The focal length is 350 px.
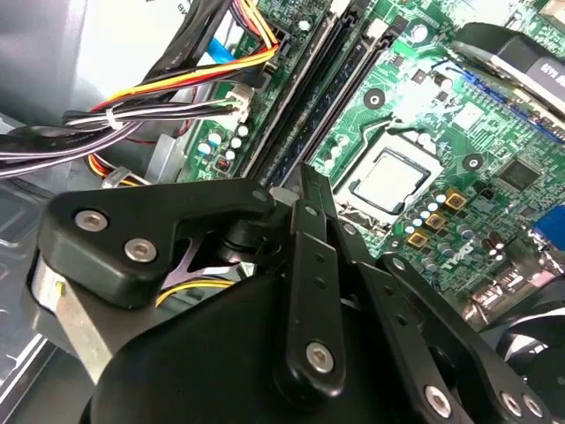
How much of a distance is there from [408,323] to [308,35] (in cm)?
15.2

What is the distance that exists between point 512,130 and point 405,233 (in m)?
0.089

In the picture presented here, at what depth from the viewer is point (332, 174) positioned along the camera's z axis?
22.5 centimetres

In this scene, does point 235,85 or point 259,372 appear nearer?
point 259,372

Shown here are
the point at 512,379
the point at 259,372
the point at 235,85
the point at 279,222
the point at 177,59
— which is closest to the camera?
the point at 259,372

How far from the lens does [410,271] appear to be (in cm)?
12.3

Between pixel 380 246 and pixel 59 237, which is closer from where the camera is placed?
pixel 59 237

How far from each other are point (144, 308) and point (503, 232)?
247 mm

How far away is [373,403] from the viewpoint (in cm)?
6.9

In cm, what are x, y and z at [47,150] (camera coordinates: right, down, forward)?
(-10.2, -2.6, 15.1)

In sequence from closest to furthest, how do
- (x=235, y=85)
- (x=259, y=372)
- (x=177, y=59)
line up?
(x=259, y=372)
(x=177, y=59)
(x=235, y=85)

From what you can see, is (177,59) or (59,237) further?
(177,59)

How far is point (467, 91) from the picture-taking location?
19.1 centimetres

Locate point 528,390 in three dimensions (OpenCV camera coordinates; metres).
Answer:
(0.063, 0.046, 0.088)

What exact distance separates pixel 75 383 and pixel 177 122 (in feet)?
0.597

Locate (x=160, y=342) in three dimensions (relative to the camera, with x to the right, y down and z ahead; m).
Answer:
(-0.021, 0.023, 0.061)

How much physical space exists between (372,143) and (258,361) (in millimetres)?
168

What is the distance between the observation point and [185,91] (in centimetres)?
20.8

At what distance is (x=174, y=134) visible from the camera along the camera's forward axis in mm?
230

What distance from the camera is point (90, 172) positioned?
213 millimetres

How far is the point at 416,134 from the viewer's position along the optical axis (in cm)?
20.5

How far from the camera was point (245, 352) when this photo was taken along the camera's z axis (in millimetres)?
67

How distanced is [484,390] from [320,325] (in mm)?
46
